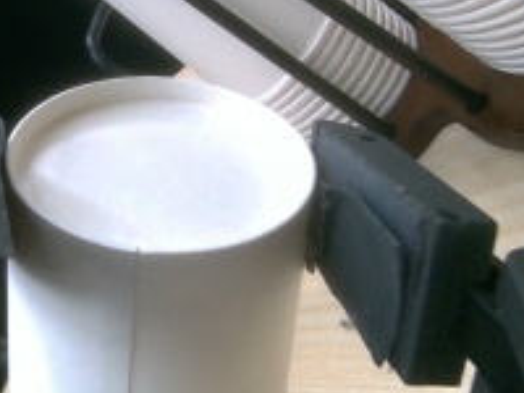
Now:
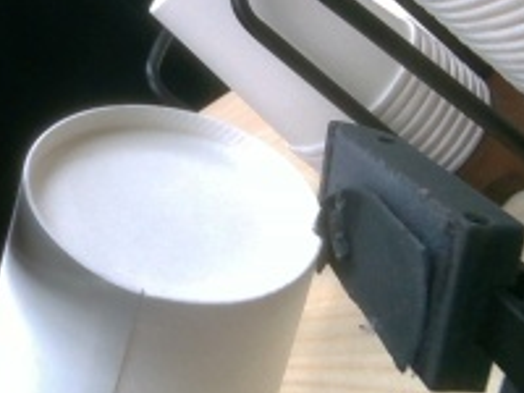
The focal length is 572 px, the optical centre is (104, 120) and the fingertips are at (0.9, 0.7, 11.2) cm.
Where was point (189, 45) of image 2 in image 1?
[123, 11]
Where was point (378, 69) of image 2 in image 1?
[306, 20]
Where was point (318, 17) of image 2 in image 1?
out of view
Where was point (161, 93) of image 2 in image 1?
[102, 62]
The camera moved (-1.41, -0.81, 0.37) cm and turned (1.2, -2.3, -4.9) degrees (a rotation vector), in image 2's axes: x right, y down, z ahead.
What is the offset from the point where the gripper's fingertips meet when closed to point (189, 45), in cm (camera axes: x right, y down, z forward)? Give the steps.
In image 1: (123, 11)
Lens distortion: small
With the camera's turn undone = (123, 11) rotated by (-1.2, 2.3, 4.9) degrees = (155, 26)
Disparity in x = 155 - 189 = -34 px
Pixels from centre = 155 - 104 = 51 px
Depth = (focal length * move right - pixels from centre * move ahead) / disparity = (572 * (-1.41) - 51 * 0.37) / (-34) = (-806.52 - 18.87) / (-34) = -825.39 / (-34) = 24.3 cm
Right of the camera = (x - centre x) * depth / focal length = (189 - 104) * 24.3 / 572 = 3.6 cm
Down from the camera = (y - centre y) * depth / focal length = (45 - 120) * 24.3 / 572 = -3.2 cm
Offset = (right, down, depth) - fingertips = (3.6, -3.2, 24.3) - (0.9, 0.7, 11.2) = (2.7, -3.9, 13.1) cm
Between the fingers? no
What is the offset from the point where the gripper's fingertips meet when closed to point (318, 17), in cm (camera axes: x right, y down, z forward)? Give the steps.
In image 1: out of view, so can't triangulate
Estimated depth: about 21.4 cm
Right of the camera = (x - centre x) * depth / focal length = (318 - 104) * 21.4 / 572 = 8.0 cm
Down from the camera = (y - centre y) * depth / focal length = (17 - 120) * 21.4 / 572 = -3.9 cm
Offset = (right, down, depth) - fingertips = (8.0, -3.9, 21.4) - (0.9, 0.7, 11.2) = (7.1, -4.6, 10.2) cm
Between the fingers? no
